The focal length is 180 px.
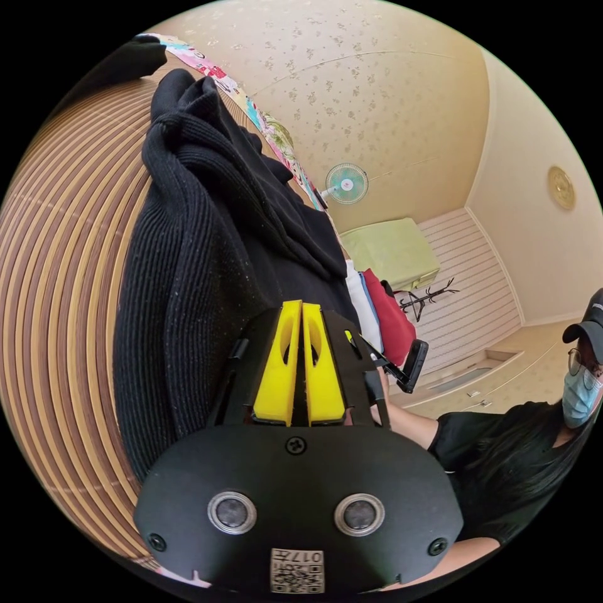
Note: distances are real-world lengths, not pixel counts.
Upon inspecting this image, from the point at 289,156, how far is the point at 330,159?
32.18 inches

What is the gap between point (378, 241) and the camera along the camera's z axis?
2.76m

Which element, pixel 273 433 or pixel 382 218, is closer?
pixel 273 433

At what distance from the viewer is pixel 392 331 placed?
74.2 cm

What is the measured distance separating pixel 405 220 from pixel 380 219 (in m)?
0.47

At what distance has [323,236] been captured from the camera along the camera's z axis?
1.431 ft

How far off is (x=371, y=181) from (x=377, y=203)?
1.593ft

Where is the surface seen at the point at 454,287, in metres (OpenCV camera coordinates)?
(2.870, -0.388, 2.659)

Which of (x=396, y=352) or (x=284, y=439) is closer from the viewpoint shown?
(x=284, y=439)

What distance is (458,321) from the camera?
8.391ft

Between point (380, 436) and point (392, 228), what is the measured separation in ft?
10.97

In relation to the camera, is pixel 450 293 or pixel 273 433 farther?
pixel 450 293

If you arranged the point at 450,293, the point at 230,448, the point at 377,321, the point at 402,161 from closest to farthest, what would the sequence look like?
the point at 230,448 < the point at 377,321 < the point at 402,161 < the point at 450,293

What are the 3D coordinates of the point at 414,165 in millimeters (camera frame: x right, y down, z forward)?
(1476, -1919, 1633)

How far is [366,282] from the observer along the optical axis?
2.437 feet

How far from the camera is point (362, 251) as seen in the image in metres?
2.85

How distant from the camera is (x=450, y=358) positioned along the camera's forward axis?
2547 millimetres

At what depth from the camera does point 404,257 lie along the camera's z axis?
2605 millimetres

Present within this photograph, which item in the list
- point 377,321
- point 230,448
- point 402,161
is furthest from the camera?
point 402,161

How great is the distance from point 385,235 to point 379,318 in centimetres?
258.0

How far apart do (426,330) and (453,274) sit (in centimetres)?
125.4

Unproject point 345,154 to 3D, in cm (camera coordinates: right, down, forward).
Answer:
(45.9, -171.1, 150.5)

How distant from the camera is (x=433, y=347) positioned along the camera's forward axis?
8.938 ft
